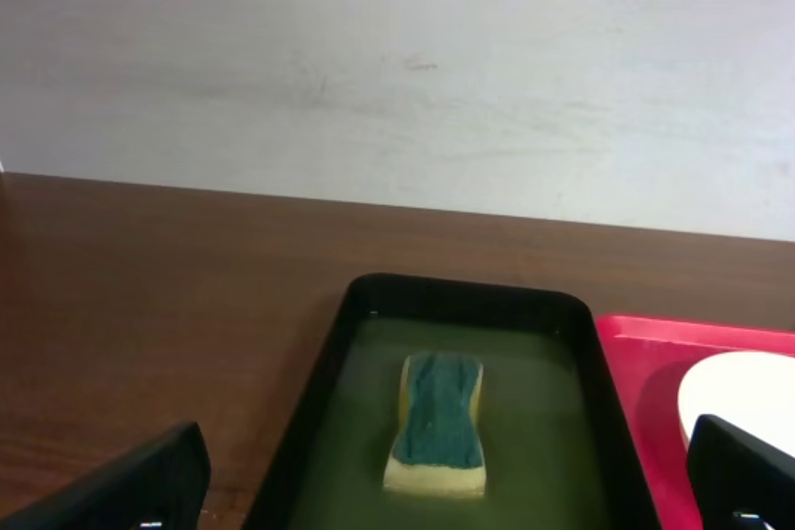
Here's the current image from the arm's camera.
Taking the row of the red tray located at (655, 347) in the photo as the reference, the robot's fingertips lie below it.
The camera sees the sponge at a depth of 0.257 metres.
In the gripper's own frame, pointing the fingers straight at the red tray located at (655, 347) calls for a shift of 0.169 metres right and 0.161 metres down.
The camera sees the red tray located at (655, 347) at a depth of 0.403 metres.
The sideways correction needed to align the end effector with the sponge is 0.008 metres left.
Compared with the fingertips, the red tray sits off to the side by 0.169 metres right.
